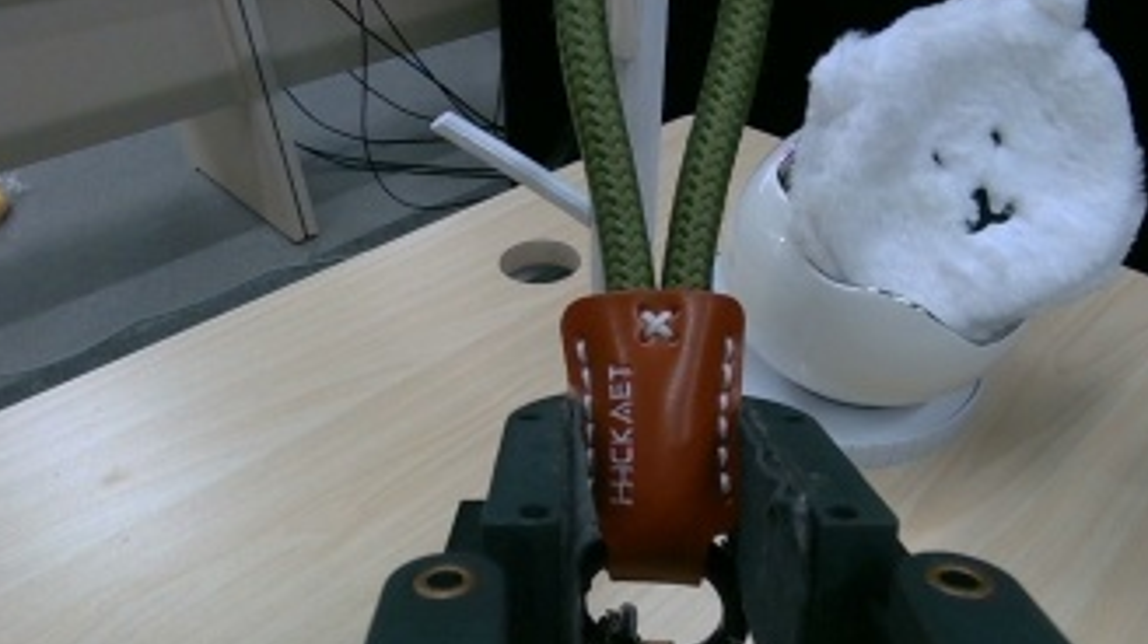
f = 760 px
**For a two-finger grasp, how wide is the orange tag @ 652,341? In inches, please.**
0.8 inches.

